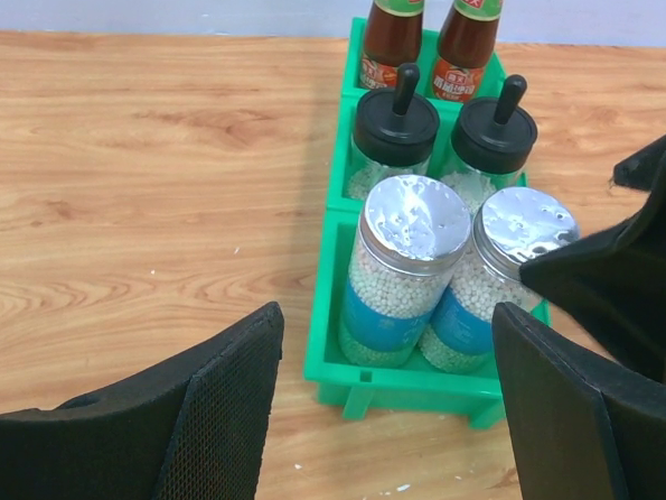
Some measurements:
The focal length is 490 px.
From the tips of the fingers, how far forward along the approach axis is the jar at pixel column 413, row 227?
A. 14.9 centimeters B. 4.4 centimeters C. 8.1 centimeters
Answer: C.
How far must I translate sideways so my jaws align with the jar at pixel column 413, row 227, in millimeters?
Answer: right 10 millimeters
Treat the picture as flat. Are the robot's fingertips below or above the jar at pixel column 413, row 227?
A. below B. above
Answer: A.
